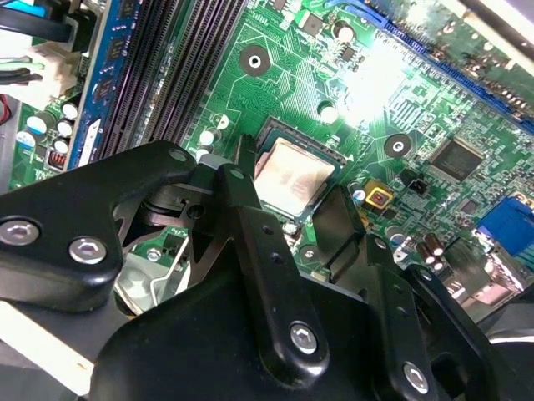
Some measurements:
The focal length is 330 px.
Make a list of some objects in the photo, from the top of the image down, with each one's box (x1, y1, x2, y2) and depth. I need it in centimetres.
1. green motherboard: [181, 0, 534, 277], 15.5 cm
2. blue RAM stick: [68, 0, 143, 170], 10.3 cm
3. white cable connector: [0, 42, 81, 110], 11.7 cm
4. green motherboard: [9, 101, 61, 190], 15.9 cm

